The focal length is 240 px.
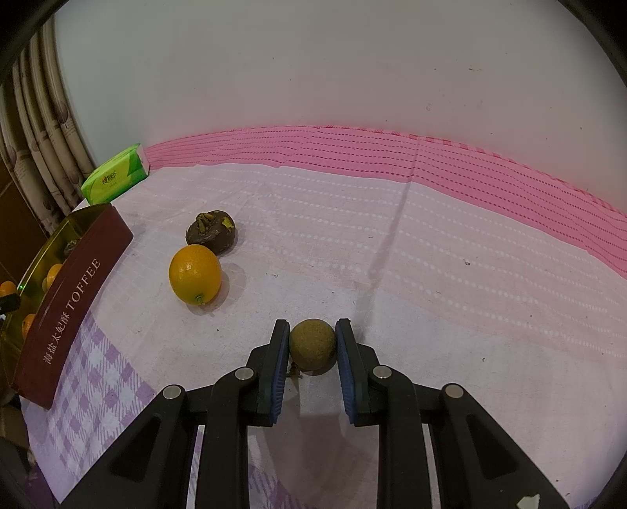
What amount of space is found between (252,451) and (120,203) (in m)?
0.41

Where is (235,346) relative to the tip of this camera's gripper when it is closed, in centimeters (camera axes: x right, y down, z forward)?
(-4.4, 1.0, 0.1)

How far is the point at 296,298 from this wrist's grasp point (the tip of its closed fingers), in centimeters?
2.6

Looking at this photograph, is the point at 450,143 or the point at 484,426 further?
the point at 450,143

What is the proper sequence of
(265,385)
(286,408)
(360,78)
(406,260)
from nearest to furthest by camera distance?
(265,385)
(286,408)
(406,260)
(360,78)

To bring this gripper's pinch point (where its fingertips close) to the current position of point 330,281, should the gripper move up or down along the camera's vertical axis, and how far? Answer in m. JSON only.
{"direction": "up", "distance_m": 0.027}

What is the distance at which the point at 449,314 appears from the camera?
0.12 metres

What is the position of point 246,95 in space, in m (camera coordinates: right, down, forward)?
(-0.115, -0.312, 0.347)

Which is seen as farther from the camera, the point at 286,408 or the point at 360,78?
the point at 360,78

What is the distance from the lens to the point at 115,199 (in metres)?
0.32

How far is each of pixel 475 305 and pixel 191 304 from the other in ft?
0.59

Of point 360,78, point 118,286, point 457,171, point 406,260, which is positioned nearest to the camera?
point 406,260

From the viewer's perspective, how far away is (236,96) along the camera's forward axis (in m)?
0.35

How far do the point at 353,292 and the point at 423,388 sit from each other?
0.263 ft

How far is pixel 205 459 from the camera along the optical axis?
41 millimetres

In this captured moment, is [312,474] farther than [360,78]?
No

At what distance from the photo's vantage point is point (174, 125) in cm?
45.6

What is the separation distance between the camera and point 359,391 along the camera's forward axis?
68mm

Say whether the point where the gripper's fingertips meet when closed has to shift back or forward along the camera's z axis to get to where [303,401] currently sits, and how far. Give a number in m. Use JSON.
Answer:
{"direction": "back", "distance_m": 0.022}

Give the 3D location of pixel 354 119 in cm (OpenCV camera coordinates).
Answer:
(6.9, -22.7, 31.7)

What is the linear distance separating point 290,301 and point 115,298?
16.5 centimetres

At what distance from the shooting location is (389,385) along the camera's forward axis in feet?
0.22

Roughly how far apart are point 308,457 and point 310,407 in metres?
0.03

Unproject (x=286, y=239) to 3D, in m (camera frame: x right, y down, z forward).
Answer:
(-0.017, -0.020, 0.181)

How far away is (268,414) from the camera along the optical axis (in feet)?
0.21

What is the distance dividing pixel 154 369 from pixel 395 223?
201 millimetres

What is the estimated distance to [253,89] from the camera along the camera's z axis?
0.33 meters
